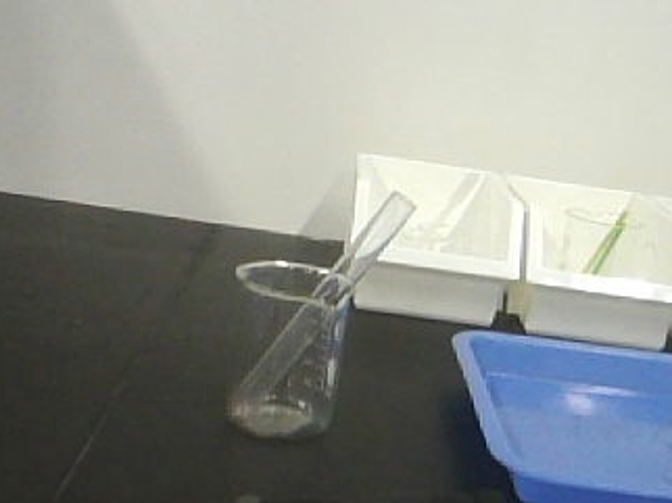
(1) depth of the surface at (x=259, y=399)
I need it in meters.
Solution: 0.646
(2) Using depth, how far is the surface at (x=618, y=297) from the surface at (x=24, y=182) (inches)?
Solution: 27.0
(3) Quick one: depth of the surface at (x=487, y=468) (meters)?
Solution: 0.632
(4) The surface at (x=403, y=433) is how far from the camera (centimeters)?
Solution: 67.2
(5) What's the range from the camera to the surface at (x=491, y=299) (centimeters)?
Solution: 92.6
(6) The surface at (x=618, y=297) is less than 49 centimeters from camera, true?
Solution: Nope
